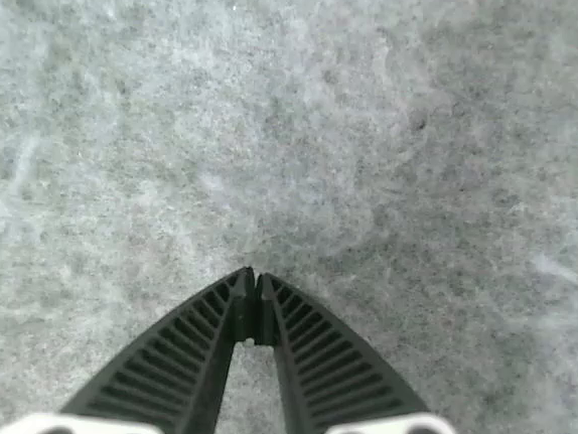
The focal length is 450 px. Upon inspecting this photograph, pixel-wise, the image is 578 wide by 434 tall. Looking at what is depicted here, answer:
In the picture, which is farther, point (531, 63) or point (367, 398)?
point (531, 63)

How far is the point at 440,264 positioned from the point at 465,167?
0.031 m

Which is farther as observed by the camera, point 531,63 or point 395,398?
point 531,63

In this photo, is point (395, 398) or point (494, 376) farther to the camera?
point (494, 376)

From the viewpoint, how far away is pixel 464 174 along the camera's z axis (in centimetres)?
14.1

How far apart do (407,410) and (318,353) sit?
22mm

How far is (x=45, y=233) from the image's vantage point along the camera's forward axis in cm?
14.0

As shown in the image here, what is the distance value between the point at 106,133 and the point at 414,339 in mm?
114

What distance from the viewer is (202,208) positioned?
0.461 ft

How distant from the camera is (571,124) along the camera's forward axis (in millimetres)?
142

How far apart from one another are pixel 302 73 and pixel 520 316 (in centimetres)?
10.0

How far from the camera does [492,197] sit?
0.462 ft

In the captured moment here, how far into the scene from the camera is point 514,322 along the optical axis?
13.7 cm

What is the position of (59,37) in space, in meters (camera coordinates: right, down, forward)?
(-0.073, -0.057, 0.145)

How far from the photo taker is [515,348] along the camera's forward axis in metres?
0.136

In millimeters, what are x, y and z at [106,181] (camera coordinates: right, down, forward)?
(-57, -11, 141)

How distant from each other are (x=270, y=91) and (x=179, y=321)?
78 millimetres

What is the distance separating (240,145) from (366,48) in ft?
0.166

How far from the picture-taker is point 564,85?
0.143 meters

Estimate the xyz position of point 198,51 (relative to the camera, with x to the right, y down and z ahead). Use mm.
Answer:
(-29, -53, 146)

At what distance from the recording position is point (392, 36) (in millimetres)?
144
